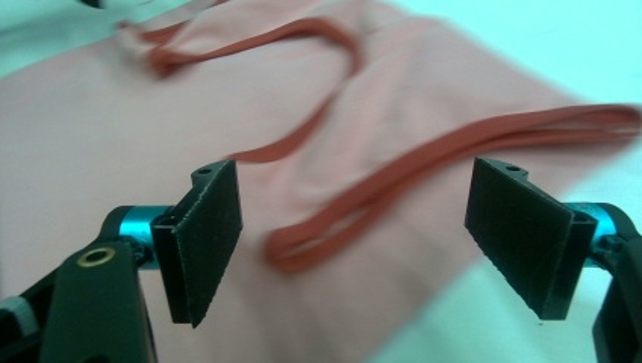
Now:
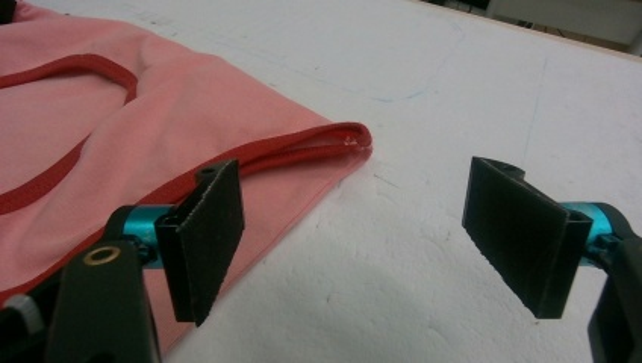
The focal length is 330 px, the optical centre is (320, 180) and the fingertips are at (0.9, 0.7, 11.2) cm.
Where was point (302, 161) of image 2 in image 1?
[548, 143]
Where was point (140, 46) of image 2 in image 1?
[362, 9]
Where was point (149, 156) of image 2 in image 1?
[386, 122]
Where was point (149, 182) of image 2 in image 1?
[390, 147]
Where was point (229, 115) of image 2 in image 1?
[465, 86]
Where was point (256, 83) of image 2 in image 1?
[488, 51]
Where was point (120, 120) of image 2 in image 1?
[361, 84]
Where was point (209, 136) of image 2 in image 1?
[445, 107]
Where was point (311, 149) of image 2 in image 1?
[564, 132]
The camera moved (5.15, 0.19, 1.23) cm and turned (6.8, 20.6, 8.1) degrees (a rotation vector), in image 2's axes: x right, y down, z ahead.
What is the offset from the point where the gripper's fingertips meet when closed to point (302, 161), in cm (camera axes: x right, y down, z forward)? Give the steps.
In image 1: (548, 143)
Lens distortion: small
Without the rotation = (548, 143) rotated by (-6.8, -20.6, -8.1) degrees = (398, 166)
Shift in x = 398 − 302 = 96 px
Pixels from centre = 398 − 320 = 78 px
Depth = (focal length × move right − pixels from centre × move ahead) / shift = (330 × 5.15 − 78 × 1.23) / 96 = (1699.5 − 95.94) / 96 = 1603.56 / 96 = 16.7 cm
Right of the camera = (x − centre x) × depth / focal length = (302 − 320) × 16.7 / 330 = -0.9 cm
Down from the camera = (y − centre y) × depth / focal length = (161 − 180) × 16.7 / 330 = -1.0 cm
From the fingertips = (right, down, depth) − fingertips = (-0.9, -1.0, 16.7) − (0.9, 0.7, 11.2) = (-1.8, -1.7, 5.5) cm
Between the fingers? no
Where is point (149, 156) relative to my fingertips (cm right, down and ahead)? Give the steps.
In image 1: (386, 122)
Lens distortion: small
Without the rotation = (386, 122) rotated by (-6.8, -20.6, -8.1) degrees = (260, 162)
Shift in x = 260 − 149 = 111 px
Pixels from centre = 260 − 320 = -60 px
Depth = (focal length × move right − pixels from centre × move ahead) / shift = (330 × 5.15 − (-60) × 1.23) / 111 = (1699.5 − (-73.8)) / 111 = 1773.3 / 111 = 16.0 cm
Right of the camera = (x − centre x) × depth / focal length = (149 − 320) × 16.0 / 330 = -8.3 cm
Down from the camera = (y − centre y) × depth / focal length = (156 − 180) × 16.0 / 330 = -1.2 cm
From the fingertips = (right, down, depth) − fingertips = (-8.3, -1.2, 16.0) − (0.9, 0.7, 11.2) = (-9.2, -1.9, 4.8) cm
Between the fingers? no
